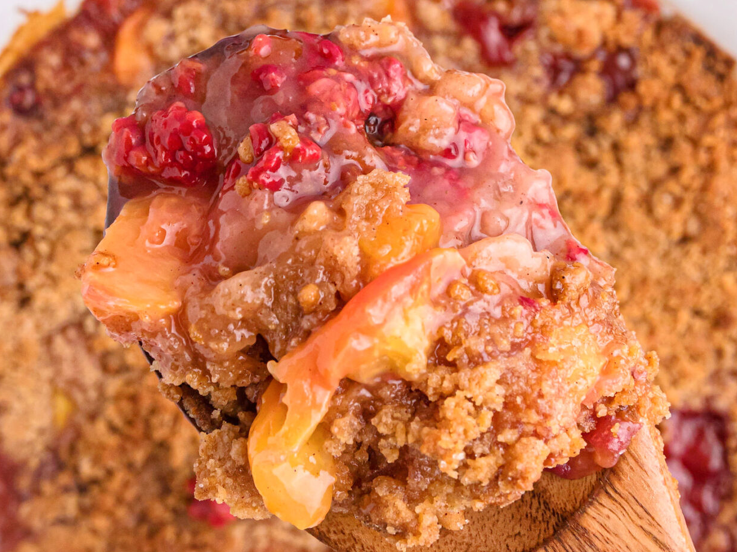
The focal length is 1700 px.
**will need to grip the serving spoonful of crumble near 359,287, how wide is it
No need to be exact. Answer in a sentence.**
The real-world width of the serving spoonful of crumble near 359,287 is close to 0.07 m.

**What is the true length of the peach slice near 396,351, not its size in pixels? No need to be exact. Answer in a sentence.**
The real-world length of the peach slice near 396,351 comes to approximately 0.05 m.

